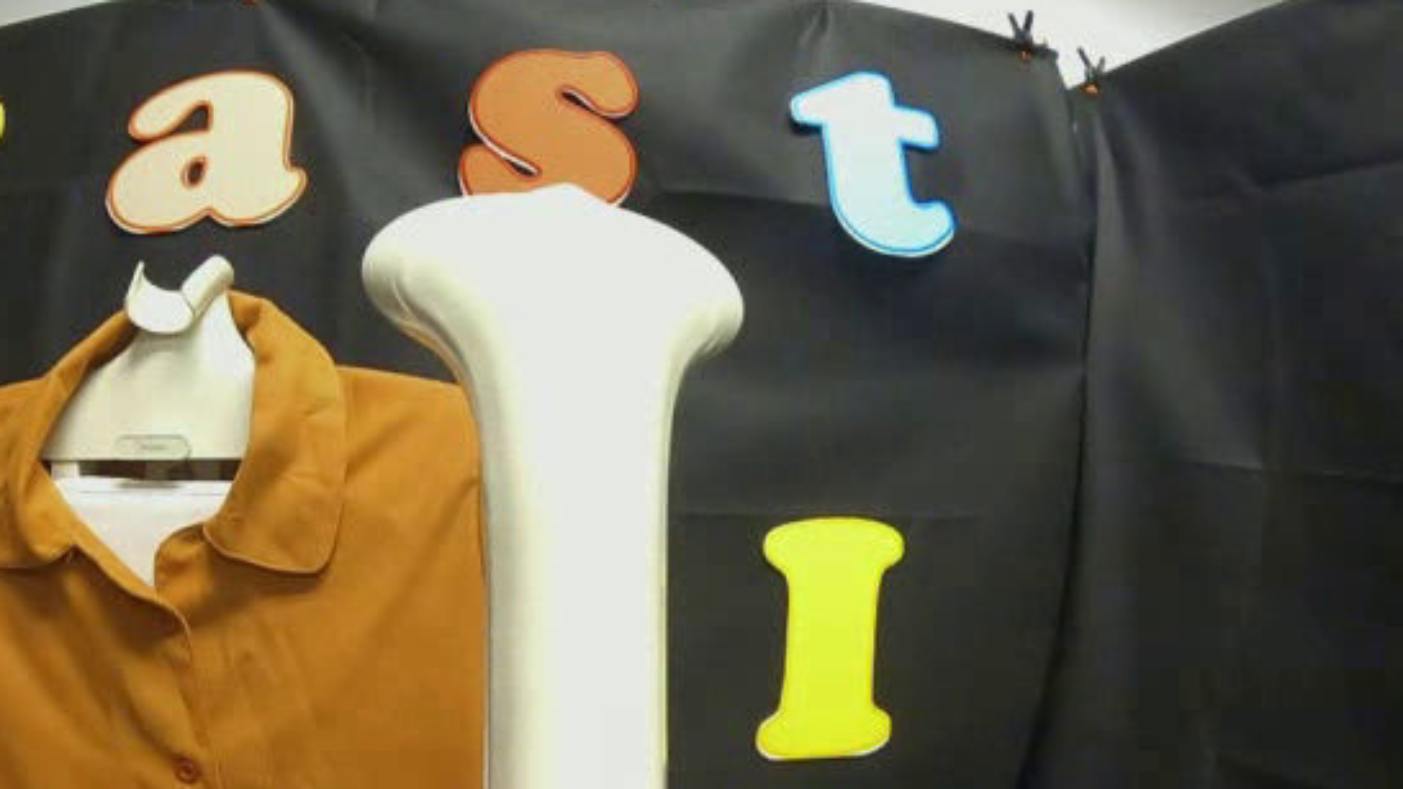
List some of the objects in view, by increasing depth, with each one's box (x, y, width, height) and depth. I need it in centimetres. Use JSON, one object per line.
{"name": "white clothes hanger", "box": [41, 254, 213, 221], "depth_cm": 44.8}
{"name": "yellow letter", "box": [108, 69, 198, 165], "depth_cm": 82.3}
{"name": "light blue letter", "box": [789, 72, 167, 185], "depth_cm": 89.0}
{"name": "yellow letter", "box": [755, 517, 149, 244], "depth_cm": 91.2}

